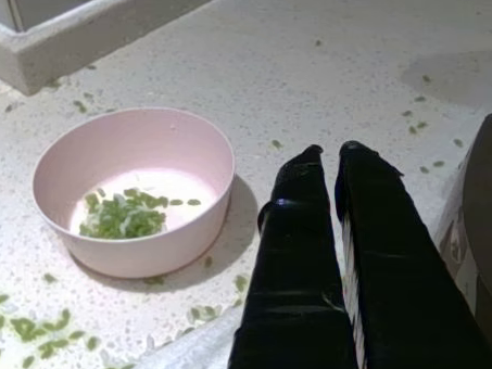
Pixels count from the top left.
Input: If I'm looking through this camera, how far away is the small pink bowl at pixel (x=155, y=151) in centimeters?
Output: 45.9
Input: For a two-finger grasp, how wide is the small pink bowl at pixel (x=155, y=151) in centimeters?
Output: 11.5
